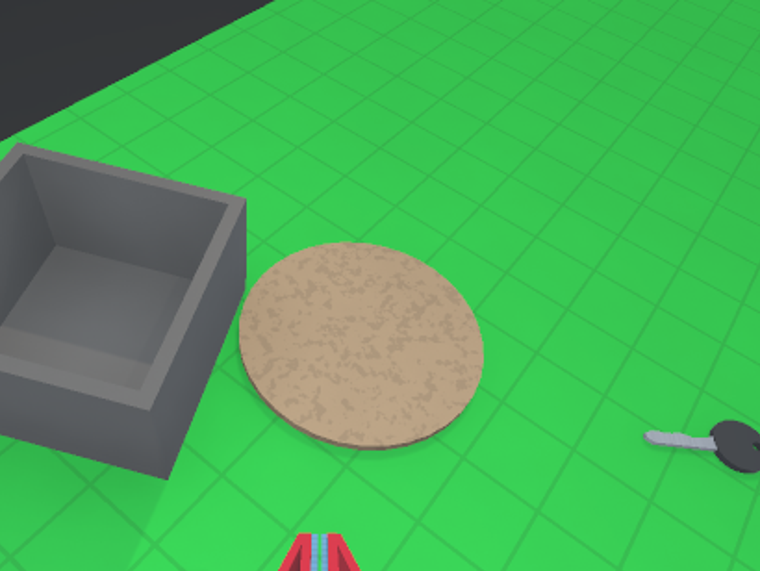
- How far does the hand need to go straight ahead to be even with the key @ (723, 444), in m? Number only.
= 0.115
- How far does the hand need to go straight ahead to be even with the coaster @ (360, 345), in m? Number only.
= 0.127
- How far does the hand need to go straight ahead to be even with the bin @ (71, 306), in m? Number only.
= 0.127
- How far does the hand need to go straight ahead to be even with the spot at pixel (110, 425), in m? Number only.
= 0.060
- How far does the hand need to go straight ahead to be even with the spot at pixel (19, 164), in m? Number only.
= 0.110
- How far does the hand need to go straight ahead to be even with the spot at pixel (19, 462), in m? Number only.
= 0.084
